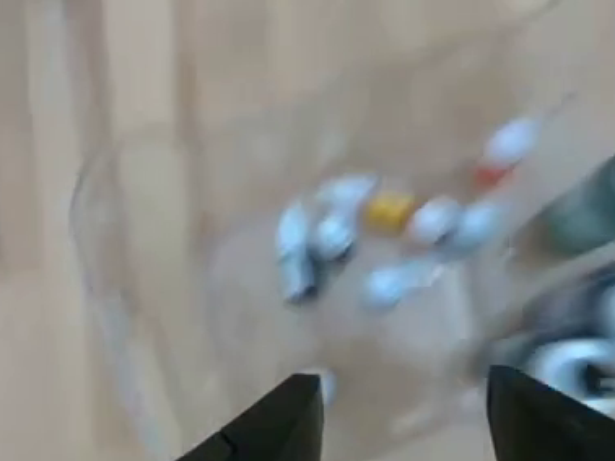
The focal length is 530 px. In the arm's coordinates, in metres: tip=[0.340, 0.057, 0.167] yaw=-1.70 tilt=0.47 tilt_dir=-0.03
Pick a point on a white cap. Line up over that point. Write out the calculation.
White cap: at (438, 217)
Where the gripper would land: (392, 364)
Error right in the image: about 0.026 m
Error up in the image: about 0.081 m
Image right, in the arm's axes = (cos(yaw), sin(yaw)) = (cos(-1.70), sin(-1.70)) = (-0.129, -0.992)
Image up, in the arm's axes = (-sin(yaw), cos(yaw)) = (0.992, -0.129)
Move = error right * image right + error up * image up = 0.026 * (-0.129, -0.992) + 0.081 * (0.992, -0.129) = (0.077, -0.036) m
Goal = tip + move = (0.340, 0.057) + (0.077, -0.036) = (0.417, 0.021) m
Length of the move = sqrt(0.077^2 + (-0.036)^2) = 0.085 m
Lined up before the move (within 0.02 m)? 0.085 >= 0.02, so no
